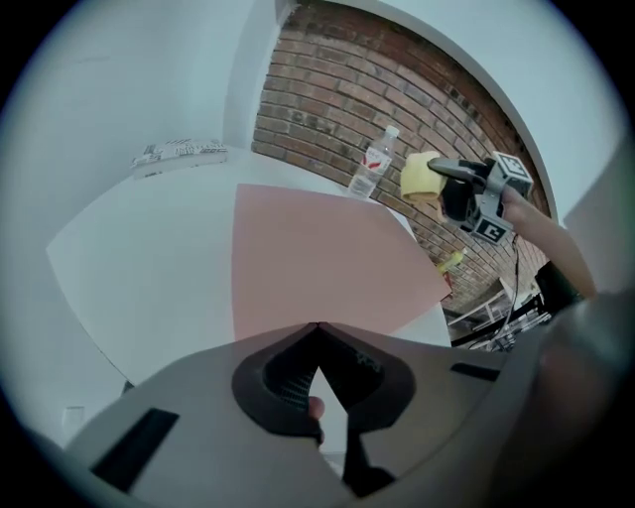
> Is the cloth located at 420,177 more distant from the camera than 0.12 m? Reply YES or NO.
YES
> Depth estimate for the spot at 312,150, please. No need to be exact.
roughly 0.59 m
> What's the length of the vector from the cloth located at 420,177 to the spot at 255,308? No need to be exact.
roughly 0.32 m
